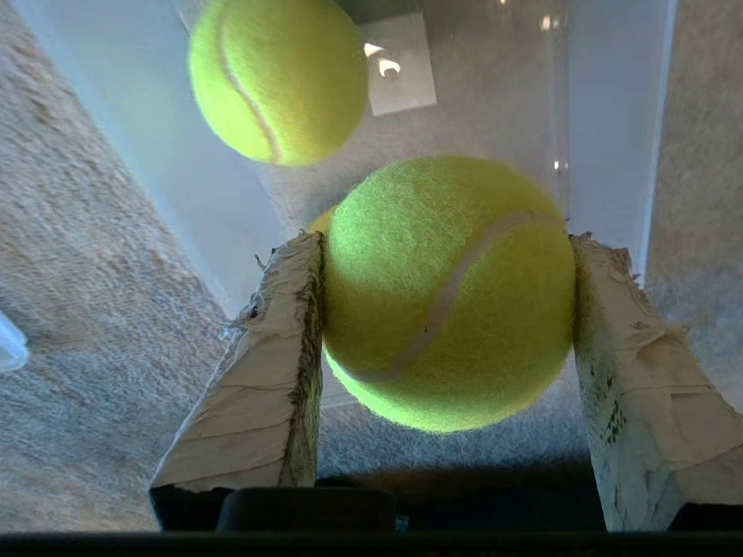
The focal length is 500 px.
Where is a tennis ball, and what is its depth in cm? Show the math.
Pixel: (275, 52)
Opposite edges: (191, 83), (366, 83)
Apparent size = 366 − 191 = 175 px
Actual size ≈ 6.1 cm
Depth = focal length × actual size ÷ apparent size = 500 × 6.1 ÷ 175 = 17.4 cm
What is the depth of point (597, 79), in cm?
22.6
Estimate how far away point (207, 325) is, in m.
0.324
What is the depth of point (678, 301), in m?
0.326
